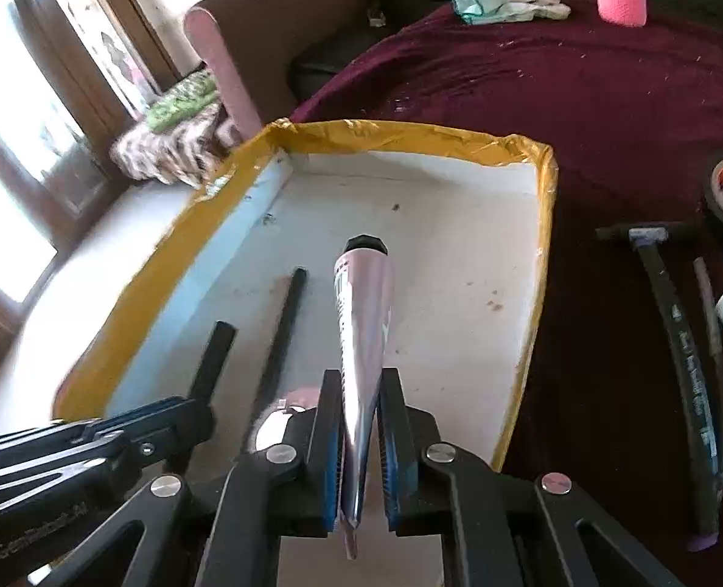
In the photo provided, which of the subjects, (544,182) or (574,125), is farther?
(574,125)

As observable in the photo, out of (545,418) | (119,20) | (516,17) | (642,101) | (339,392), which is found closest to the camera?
(339,392)

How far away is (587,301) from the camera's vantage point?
0.152 metres

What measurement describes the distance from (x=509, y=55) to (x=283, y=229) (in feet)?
1.018

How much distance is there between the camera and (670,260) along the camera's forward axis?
5.70 inches

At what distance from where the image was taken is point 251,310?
0.659ft

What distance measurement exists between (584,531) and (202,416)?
142 millimetres

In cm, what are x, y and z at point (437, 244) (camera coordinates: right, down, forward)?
(4.0, -2.6, 19.5)

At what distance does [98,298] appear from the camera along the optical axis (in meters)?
1.664

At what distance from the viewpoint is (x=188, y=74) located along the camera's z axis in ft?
7.716

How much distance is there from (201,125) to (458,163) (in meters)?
1.637

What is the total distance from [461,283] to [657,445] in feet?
0.392

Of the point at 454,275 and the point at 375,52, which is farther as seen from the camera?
the point at 375,52

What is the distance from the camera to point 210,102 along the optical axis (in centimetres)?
158.4

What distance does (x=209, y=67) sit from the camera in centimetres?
108.1

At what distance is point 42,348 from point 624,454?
255.2 cm

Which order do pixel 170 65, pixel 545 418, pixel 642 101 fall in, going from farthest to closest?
pixel 170 65, pixel 642 101, pixel 545 418

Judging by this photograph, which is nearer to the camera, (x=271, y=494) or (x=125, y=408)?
(x=271, y=494)

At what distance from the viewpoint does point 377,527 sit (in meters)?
0.119

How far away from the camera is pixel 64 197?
2.078m

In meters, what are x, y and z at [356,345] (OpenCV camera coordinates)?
(-0.002, 0.015, 0.110)

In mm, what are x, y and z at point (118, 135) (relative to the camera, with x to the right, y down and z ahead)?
(-1891, -1224, 2285)

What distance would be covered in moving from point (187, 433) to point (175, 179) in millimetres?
2059
